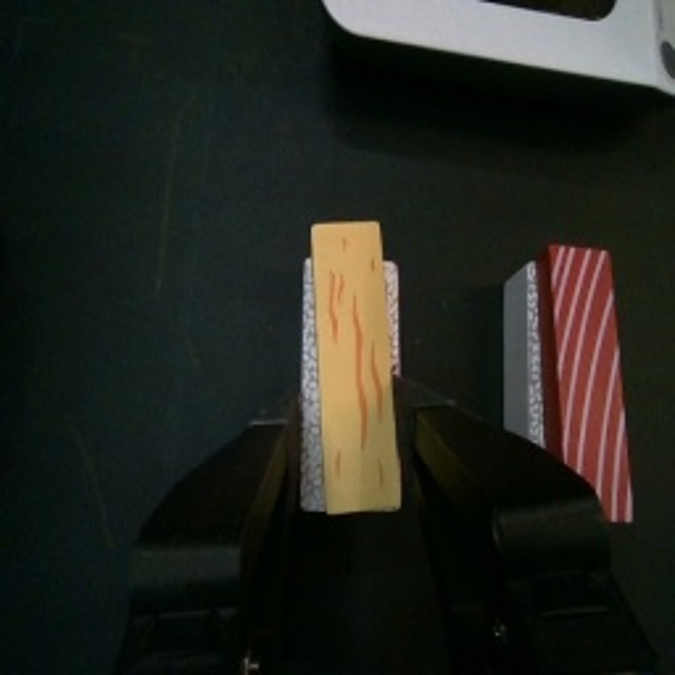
Which is farther from the spot the photo was taken from, the point at (573,257) or the point at (288,143)? Format: JSON
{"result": "point at (288,143)"}

Give the depth of the point at (547,59) relative to the camera. I need it in centimetres. Format: JSON
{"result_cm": 16.3}

Find out if the point at (206,386) is farther than 10 centimetres from the camera
Format: JSON
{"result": true}

Is it the point at (552,404) or the point at (230,96) that's closer to the camera? Format: JSON
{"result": "point at (552,404)"}

Could you estimate how far the point at (391,43) is from the camera? I need it in centimetres. Format: JSON
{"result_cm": 16.2}

